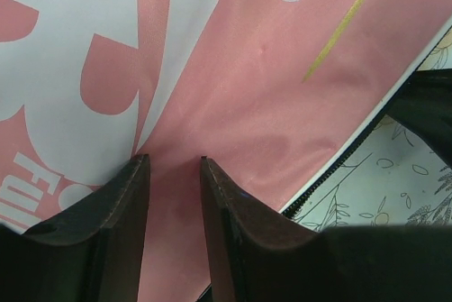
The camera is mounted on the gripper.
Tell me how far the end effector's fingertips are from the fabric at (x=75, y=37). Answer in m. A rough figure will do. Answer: 0.06
